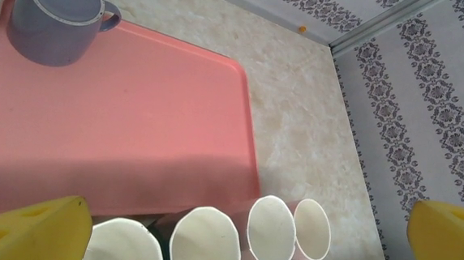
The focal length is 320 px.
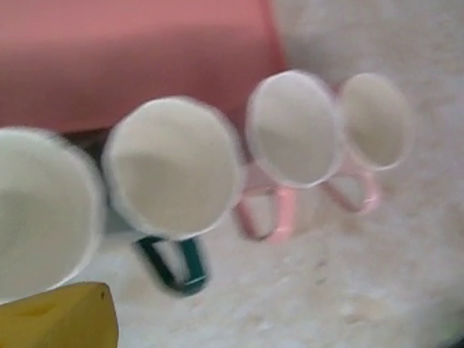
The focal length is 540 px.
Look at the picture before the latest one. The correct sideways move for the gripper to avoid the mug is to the right.
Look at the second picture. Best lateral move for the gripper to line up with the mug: left.
